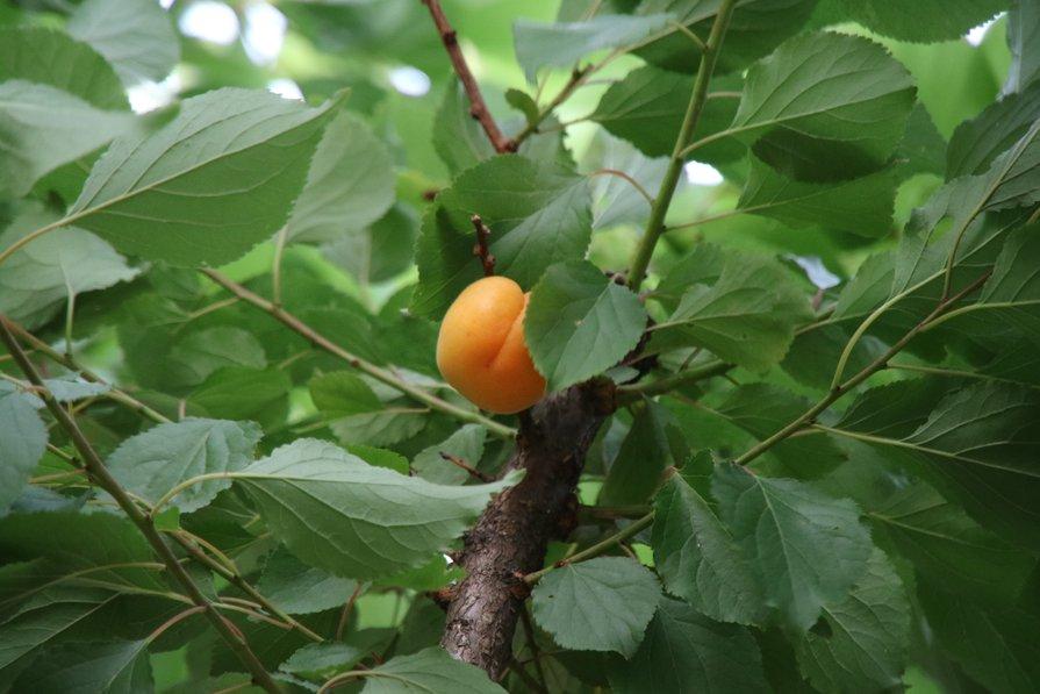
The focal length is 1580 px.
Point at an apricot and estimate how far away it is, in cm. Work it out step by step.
Pixel: (489, 348)
Endpoints: (477, 280), (502, 413)
Apparent size = sqrt((502 - 477)^2 + (413 - 280)^2) = 135 px
Actual size ≈ 4.3 cm
Depth = focal length * actual size / apparent size = 1580 * 4.3 / 135 = 50.3 cm
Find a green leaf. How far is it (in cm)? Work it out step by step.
Pixel: (357, 509)
Endpoints: (234, 477), (466, 526)
Apparent size = sqrt((466 - 234)^2 + (526 - 477)^2) = 237 px
Actual size ≈ 6.8 cm
Depth = focal length * actual size / apparent size = 1580 * 6.8 / 237 = 45.3 cm
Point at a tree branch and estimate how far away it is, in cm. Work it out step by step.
Pixel: (356, 359)
Endpoints: (200, 271), (511, 436)
Apparent size = sqrt((511 - 200)^2 + (436 - 271)^2) = 352 px
Actual size ≈ 13.3 cm
Depth = focal length * actual size / apparent size = 1580 * 13.3 / 352 = 59.7 cm
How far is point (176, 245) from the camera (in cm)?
47.1
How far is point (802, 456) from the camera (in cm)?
51.9
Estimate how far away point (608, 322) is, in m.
0.471
